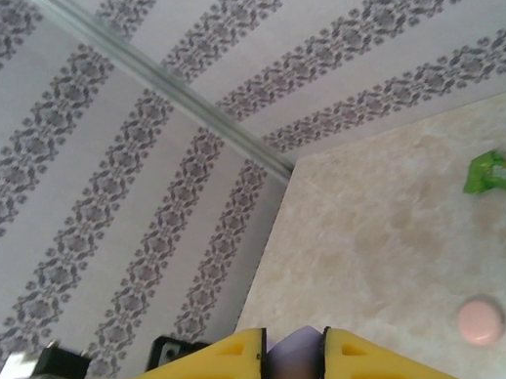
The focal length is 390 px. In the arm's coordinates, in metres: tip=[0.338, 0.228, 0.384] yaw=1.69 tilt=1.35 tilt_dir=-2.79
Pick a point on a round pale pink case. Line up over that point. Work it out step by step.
Round pale pink case: pixel (480, 321)
Going straight down, the gripper lands at: (294, 350)
Error right in the picture ~ -0.066 m (measured parallel to the ground, though from here the point appears right of the landing spot)
Error up in the picture ~ 0.167 m
Picture right, in the arm's axes = (cos(yaw), sin(yaw)) = (cos(1.69), sin(1.69)) = (-0.119, 0.993)
Picture up, in the arm's axes = (-sin(yaw), cos(yaw)) = (-0.993, -0.119)
Move = error right * picture right + error up * picture up = -0.066 * (-0.119, 0.993) + 0.167 * (-0.993, -0.119) = (-0.158, -0.085) m
Goal = tip + move = (0.338, 0.228) + (-0.158, -0.085) = (0.180, 0.143) m
Length of the move = sqrt((-0.158)**2 + (-0.085)**2) = 0.179 m
Lined up before the move (within 0.02 m)? 0.179 >= 0.02, so no
